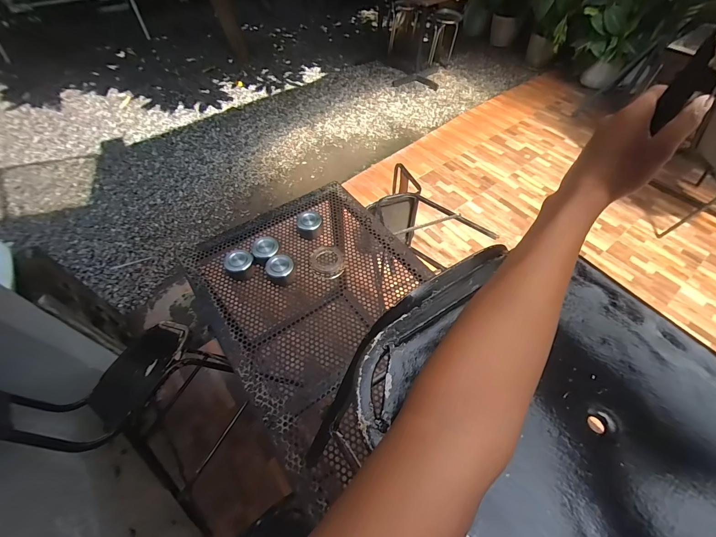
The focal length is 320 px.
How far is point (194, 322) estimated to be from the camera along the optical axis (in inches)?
63.53

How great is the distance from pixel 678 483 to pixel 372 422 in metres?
0.24

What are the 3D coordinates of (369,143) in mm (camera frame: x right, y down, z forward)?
(96, -1038, 2654)

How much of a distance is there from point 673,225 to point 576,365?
2.45 metres

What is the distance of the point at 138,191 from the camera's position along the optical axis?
216.8 centimetres

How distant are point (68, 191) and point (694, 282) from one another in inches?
150.60

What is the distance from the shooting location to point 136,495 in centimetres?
117.5

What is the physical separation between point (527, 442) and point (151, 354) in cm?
123.9

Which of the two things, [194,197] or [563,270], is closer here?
[563,270]

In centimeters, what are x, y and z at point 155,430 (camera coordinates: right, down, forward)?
(-78.8, 63.1, 124.5)

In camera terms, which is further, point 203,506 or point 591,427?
point 203,506

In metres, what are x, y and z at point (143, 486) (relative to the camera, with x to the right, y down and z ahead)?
(-0.801, 0.816, 1.197)

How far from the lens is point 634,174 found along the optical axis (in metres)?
0.29

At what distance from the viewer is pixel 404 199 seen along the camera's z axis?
5.566 ft

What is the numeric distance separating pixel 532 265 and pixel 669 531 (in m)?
0.21

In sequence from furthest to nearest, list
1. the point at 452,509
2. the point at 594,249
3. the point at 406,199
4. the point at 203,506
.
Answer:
the point at 594,249 > the point at 406,199 > the point at 203,506 > the point at 452,509

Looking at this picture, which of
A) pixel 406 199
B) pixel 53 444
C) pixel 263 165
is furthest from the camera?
pixel 263 165

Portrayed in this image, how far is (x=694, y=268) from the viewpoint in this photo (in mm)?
1863

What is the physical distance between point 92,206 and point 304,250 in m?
1.77

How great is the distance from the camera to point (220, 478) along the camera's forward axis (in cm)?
124.8

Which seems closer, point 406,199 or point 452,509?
point 452,509

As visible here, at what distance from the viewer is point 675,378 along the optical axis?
11.40 inches

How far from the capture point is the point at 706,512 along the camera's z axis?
236 mm
